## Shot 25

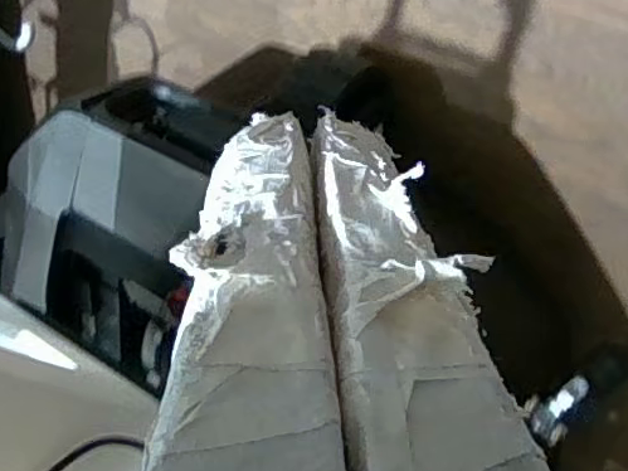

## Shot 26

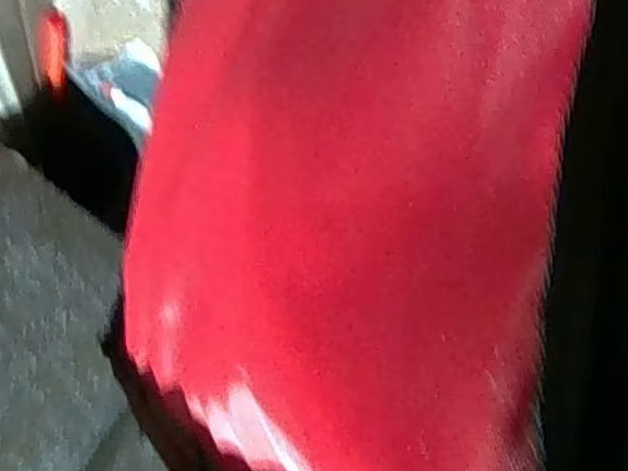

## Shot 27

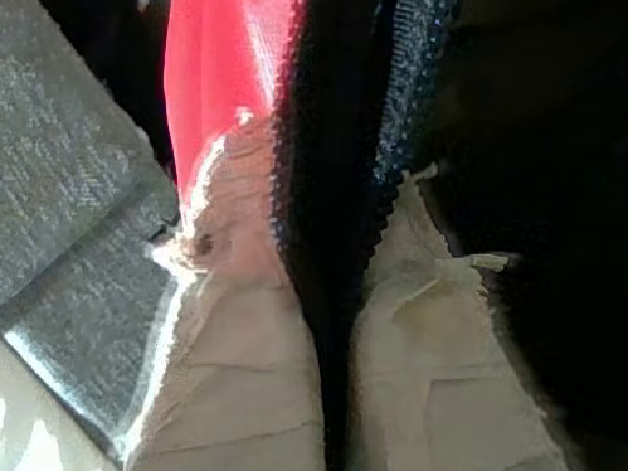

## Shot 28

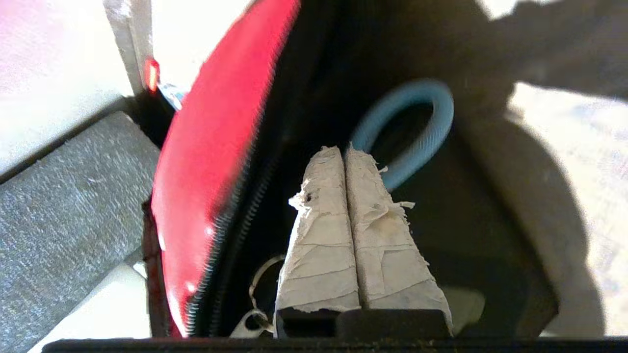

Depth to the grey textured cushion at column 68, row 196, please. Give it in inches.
It's about 24.4 in away.
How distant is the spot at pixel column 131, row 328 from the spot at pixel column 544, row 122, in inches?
I'd say 33.1 in.
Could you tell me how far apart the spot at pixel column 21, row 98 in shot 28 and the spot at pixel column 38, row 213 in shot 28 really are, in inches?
It's about 12.4 in.
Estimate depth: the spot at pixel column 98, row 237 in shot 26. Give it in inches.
Depth: 29.0 in.
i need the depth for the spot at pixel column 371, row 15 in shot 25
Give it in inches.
Around 27.5 in.
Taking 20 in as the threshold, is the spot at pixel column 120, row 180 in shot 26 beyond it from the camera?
yes
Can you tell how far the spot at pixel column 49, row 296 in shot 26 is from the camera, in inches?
Roughly 28.3 in.
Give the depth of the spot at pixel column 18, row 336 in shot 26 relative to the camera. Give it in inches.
The spot at pixel column 18, row 336 in shot 26 sits about 27.9 in away.
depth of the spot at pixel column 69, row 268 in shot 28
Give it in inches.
Its depth is about 24.3 in.
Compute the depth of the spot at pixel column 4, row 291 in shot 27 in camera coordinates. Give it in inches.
I'd say 27.3 in.
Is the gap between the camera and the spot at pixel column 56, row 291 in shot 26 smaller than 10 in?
no
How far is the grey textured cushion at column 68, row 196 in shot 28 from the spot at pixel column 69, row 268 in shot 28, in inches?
Close to 5.6 in.
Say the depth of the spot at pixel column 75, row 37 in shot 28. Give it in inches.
It's about 13.8 in away.
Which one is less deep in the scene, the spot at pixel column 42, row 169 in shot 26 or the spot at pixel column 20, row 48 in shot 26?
The spot at pixel column 20, row 48 in shot 26, I think.
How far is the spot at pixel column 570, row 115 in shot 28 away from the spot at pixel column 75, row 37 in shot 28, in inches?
The distance is about 18.0 in.
